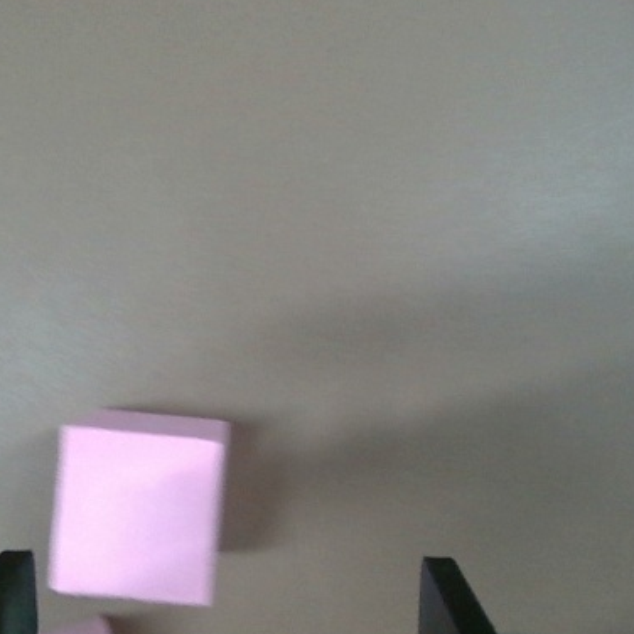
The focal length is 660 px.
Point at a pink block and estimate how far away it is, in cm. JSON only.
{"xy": [139, 488], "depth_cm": 24.0}
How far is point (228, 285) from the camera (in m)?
0.304
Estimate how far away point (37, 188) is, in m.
0.299
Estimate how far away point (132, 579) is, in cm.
24.0
